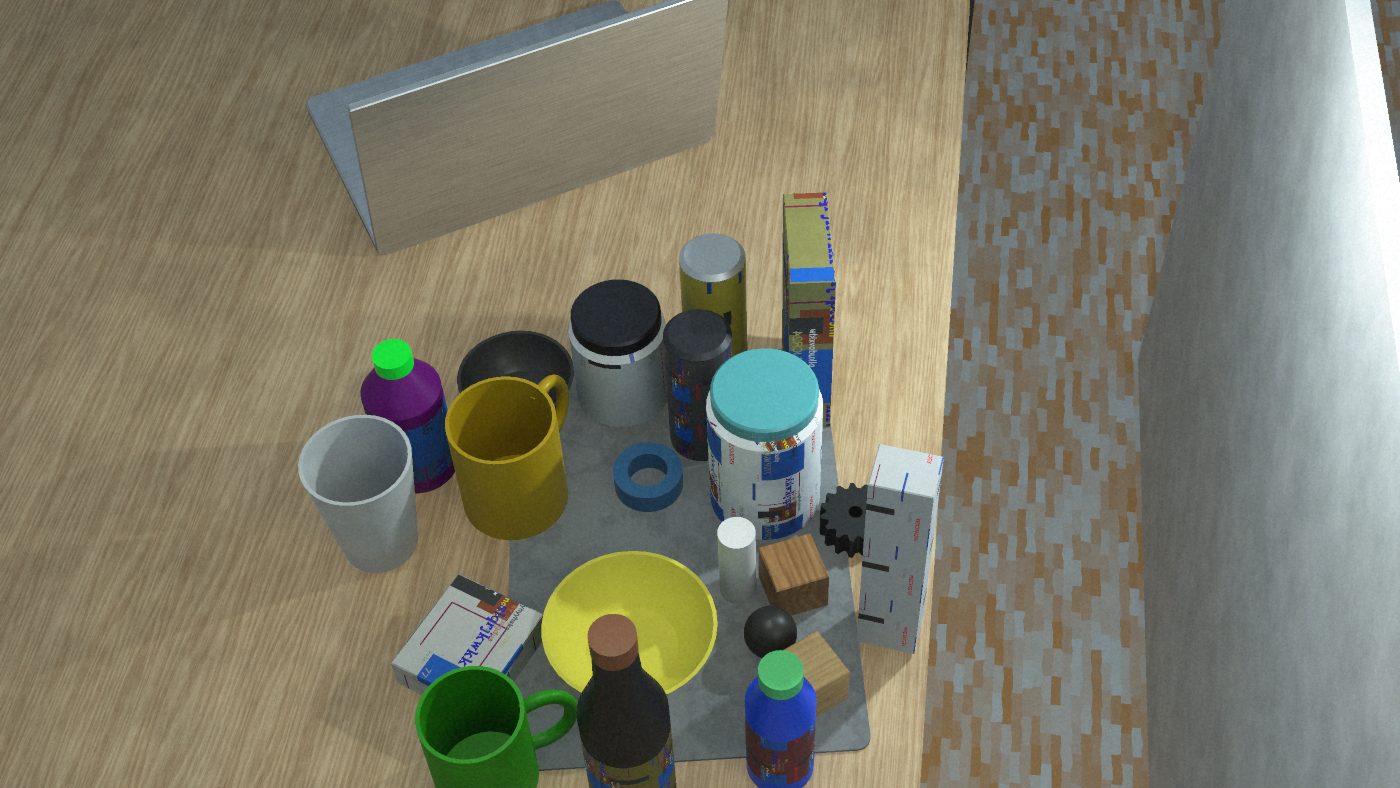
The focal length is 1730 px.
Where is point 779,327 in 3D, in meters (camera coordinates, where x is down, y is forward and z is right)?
(-0.058, 1.500, 0.069)

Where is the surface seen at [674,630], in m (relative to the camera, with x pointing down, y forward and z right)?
(0.178, 1.305, -0.019)

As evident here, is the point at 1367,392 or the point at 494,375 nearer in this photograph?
the point at 1367,392

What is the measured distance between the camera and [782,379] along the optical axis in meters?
1.279

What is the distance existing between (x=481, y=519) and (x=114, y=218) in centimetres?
52.3

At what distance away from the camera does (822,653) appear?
49.09 inches

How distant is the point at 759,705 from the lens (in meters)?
1.148

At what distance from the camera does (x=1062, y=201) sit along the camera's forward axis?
265.5 cm

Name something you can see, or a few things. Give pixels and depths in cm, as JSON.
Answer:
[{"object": "bottle", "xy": [623, 713], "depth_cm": 108.2}]

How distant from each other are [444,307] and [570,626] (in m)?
0.363

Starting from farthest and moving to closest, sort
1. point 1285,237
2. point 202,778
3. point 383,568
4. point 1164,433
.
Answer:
point 1164,433, point 1285,237, point 383,568, point 202,778

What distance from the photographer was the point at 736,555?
1271 mm

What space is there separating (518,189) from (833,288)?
1.310 ft

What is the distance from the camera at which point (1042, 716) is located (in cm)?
210.6

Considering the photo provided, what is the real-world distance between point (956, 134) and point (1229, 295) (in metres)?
0.379

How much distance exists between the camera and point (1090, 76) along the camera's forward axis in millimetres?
2832

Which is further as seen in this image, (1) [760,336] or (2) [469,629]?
(1) [760,336]

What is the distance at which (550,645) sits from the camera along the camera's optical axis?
1.269 meters
